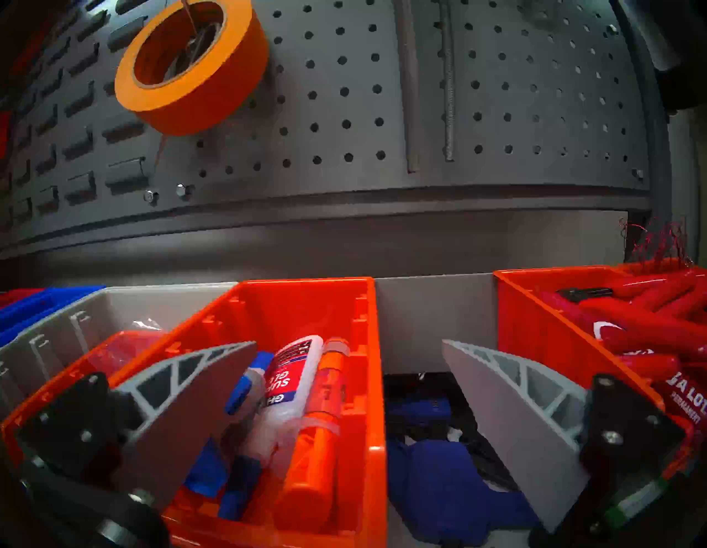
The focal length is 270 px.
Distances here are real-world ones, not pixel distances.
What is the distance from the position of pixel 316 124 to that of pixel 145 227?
18.7 centimetres

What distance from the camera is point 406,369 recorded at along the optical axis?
0.220 m

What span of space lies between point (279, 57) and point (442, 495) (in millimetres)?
340

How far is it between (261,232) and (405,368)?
0.230m

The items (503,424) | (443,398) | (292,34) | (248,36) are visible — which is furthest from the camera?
(443,398)

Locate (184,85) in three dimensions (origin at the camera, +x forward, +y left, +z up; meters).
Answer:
(0.143, 0.102, 0.115)

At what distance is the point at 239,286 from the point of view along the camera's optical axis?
194 millimetres

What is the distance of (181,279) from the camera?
35.9 centimetres

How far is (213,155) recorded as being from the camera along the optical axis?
21.5 cm

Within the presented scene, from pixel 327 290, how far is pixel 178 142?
0.186 metres

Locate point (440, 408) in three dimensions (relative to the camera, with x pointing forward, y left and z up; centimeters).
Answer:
(22.7, -8.1, -12.1)

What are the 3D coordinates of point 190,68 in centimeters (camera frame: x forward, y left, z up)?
(14.3, 9.9, 12.8)

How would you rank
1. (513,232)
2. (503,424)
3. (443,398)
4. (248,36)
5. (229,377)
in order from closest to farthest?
(503,424), (229,377), (248,36), (443,398), (513,232)

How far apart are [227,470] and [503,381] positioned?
4.62 inches

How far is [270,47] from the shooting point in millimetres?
191

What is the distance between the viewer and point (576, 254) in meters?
0.293

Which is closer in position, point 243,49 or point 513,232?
point 243,49

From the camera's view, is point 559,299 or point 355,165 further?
point 355,165

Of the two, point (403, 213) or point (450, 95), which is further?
point (403, 213)

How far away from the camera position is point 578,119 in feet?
0.607

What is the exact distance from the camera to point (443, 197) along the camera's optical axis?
21.3 cm

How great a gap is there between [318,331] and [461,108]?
20.4cm

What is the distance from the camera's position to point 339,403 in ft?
0.400
